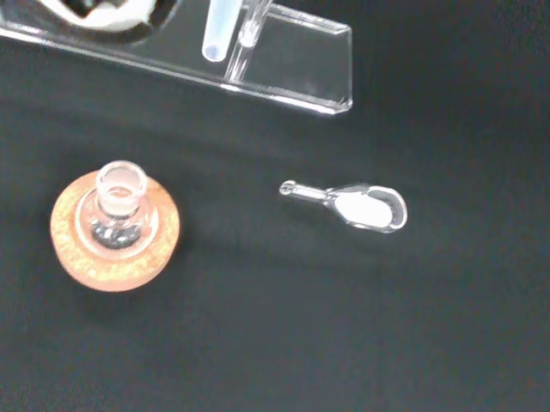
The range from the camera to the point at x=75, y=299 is 13.6 in.
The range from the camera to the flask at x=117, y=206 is 11.9 in.
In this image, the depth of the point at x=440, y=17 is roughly 21.9 in.
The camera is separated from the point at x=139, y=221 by 13.3 in.
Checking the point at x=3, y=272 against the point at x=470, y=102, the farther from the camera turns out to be the point at x=470, y=102.
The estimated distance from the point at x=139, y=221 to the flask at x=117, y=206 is 1.5 in.
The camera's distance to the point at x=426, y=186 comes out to 18.4 in.
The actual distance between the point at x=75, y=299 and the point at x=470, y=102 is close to 15.8 in.
